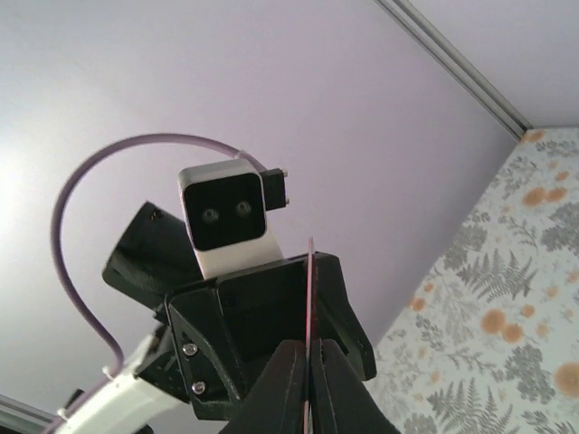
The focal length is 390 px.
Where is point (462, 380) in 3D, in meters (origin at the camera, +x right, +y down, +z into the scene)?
(0.265, 0.250, 0.578)

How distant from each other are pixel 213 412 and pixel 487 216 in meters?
0.693

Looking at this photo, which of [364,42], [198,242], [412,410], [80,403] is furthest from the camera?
[364,42]

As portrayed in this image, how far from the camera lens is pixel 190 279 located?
0.927 ft

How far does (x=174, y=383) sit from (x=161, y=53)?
0.545 metres

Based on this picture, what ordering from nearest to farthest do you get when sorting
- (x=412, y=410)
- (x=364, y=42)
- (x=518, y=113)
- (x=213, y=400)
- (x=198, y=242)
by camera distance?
(x=213, y=400), (x=198, y=242), (x=412, y=410), (x=364, y=42), (x=518, y=113)

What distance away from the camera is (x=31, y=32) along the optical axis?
0.622 m

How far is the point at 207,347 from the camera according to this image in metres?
0.174

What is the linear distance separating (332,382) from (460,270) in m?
0.720

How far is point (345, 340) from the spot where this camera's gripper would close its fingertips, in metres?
0.076

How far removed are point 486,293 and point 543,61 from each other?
1.279ft

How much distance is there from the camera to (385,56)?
0.734 meters

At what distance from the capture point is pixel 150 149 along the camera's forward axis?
2.236 feet

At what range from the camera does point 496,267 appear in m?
0.647

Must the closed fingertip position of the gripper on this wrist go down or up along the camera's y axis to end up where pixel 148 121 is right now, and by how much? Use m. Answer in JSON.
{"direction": "up", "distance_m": 0.199}

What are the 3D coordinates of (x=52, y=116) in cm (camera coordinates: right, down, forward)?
(-38.8, -16.5, 65.1)

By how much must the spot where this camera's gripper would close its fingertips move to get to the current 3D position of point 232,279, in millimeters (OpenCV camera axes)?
(-36, -1, 114)

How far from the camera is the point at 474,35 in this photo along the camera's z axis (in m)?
0.665

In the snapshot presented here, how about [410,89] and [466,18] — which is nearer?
[466,18]

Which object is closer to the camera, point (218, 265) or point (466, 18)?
point (218, 265)

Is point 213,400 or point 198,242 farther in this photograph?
point 198,242

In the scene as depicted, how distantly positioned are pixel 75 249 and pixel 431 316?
2.148ft

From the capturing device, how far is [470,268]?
691 mm

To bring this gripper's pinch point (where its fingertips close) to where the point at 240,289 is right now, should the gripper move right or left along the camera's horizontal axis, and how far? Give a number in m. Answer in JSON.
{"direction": "left", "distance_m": 0.032}

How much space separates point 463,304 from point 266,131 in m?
0.467

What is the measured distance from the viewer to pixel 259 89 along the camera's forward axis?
2.305 feet

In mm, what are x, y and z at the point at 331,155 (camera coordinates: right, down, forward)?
(82, -118, 753)
